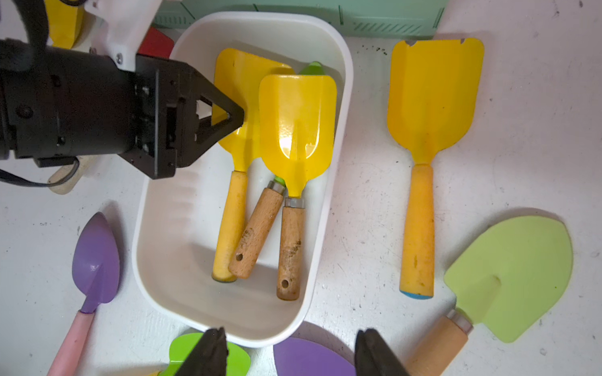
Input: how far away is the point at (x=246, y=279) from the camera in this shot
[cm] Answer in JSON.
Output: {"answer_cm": 28}
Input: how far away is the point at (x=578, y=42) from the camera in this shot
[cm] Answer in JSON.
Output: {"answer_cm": 23}
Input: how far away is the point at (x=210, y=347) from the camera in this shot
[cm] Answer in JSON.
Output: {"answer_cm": 8}
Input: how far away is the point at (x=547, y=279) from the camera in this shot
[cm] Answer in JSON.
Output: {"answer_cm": 22}
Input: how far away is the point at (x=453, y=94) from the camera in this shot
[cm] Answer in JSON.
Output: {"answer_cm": 24}
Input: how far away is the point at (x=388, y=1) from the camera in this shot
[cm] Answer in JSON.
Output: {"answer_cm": 22}
